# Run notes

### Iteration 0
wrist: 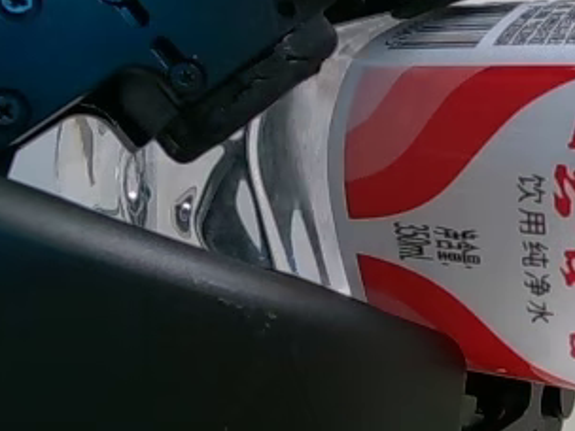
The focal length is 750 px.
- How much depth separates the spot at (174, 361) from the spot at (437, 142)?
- 22 mm
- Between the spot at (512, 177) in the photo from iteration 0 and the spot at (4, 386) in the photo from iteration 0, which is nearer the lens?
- the spot at (4, 386) in the photo from iteration 0

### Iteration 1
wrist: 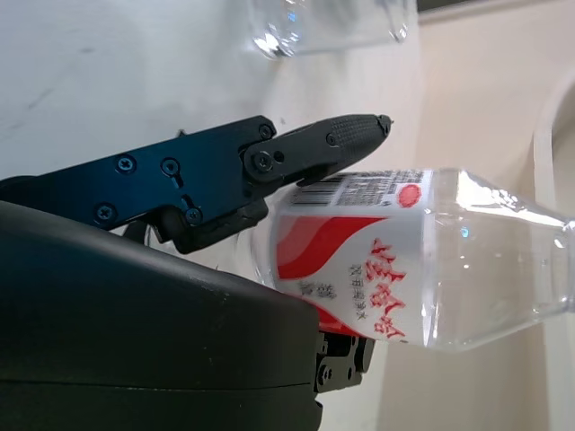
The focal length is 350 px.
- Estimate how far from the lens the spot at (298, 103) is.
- 278 mm
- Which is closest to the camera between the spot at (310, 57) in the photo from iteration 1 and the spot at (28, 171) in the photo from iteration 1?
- the spot at (28, 171) in the photo from iteration 1
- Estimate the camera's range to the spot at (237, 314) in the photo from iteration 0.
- 68 mm
